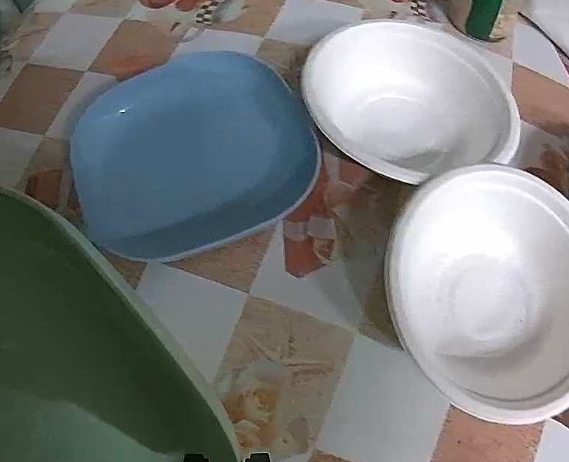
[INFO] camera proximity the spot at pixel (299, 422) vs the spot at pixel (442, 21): The spot at pixel (299, 422).
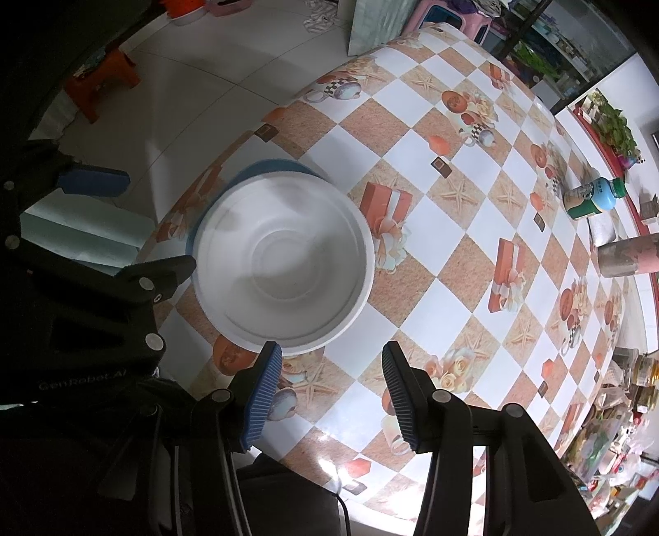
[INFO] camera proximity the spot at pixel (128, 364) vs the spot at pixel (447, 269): The spot at pixel (128, 364).
